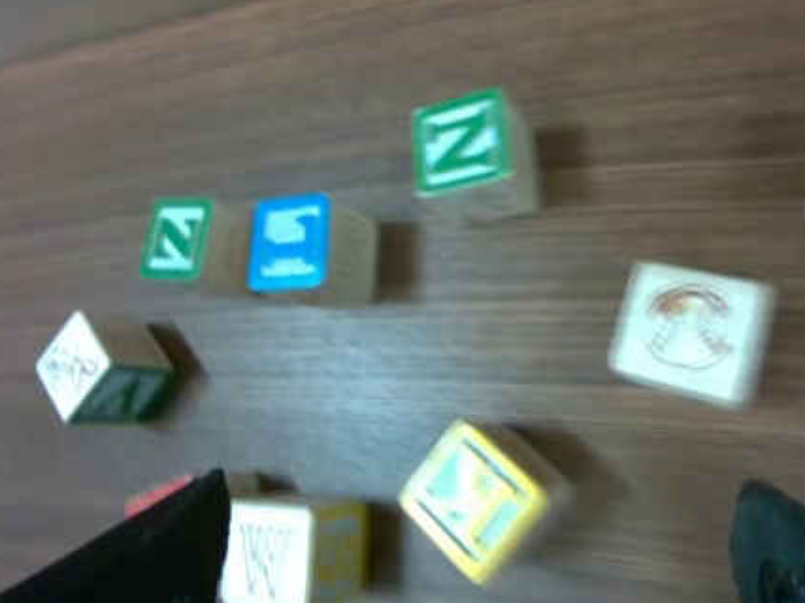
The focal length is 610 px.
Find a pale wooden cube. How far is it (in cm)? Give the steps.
Position in the image: (106, 372)
Opposite edges: (103, 318), (107, 420)
Size in pixels = sqrt((107 - 103)^2 + (420 - 318)^2) = 102 px
Actual size ≈ 3.8 cm
Distance from the camera = focal length * actual size / size in pixels = 610 * 3.8 / 102 = 22.7 cm
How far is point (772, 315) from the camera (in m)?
0.170
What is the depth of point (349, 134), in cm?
23.8
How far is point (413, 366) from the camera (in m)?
0.206
